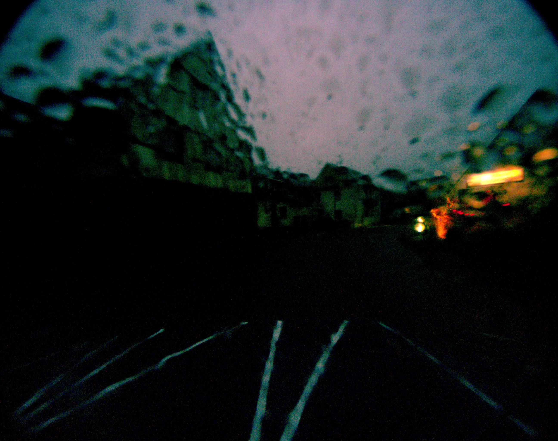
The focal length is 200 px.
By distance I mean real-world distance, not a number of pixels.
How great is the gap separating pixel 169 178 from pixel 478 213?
16.3m

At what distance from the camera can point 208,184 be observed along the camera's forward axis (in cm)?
781

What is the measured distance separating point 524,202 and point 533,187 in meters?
0.84

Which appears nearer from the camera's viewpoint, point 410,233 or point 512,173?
point 512,173

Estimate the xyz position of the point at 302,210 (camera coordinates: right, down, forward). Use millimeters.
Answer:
(3055, -1567, 26291)

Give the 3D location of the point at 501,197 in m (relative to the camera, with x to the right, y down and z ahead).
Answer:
(12.34, -1.38, 10.95)

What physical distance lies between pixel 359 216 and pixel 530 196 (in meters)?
21.0

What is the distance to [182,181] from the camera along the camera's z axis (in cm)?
668

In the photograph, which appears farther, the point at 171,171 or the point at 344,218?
the point at 344,218

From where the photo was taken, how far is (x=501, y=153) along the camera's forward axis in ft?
35.5

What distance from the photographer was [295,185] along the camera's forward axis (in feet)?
98.9

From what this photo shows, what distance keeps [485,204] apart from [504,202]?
2.34 feet

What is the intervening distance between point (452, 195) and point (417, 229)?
1098 cm

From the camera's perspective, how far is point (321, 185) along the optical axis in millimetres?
34360

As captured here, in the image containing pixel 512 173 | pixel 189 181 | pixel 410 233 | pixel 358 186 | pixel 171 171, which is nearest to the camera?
pixel 171 171

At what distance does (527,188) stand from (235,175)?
15.2 m

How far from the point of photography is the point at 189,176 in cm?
692

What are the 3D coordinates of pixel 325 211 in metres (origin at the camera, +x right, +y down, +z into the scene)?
(7.97, -1.87, 34.14)

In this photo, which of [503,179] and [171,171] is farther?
[503,179]

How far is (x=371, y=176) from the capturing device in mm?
34637

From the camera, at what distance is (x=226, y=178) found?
8.98 m

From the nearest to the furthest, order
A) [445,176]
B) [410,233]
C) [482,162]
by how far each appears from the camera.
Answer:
[482,162], [410,233], [445,176]

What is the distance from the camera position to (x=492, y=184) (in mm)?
11178
